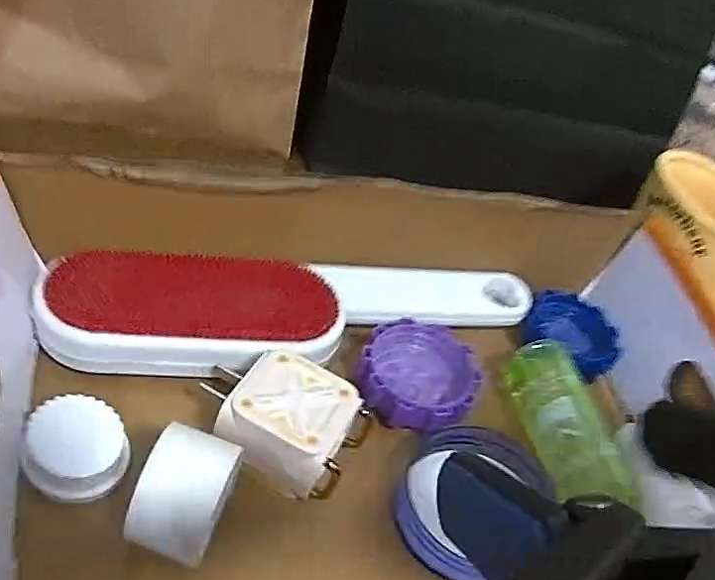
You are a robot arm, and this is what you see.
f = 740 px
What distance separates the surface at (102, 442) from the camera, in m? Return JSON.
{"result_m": 0.25}

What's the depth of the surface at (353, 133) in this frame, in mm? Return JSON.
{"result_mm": 430}

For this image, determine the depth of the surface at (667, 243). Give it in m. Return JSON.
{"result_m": 0.36}

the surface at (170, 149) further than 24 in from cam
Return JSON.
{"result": false}

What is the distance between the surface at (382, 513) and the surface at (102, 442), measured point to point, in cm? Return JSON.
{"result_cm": 11}

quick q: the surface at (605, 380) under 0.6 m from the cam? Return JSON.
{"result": true}

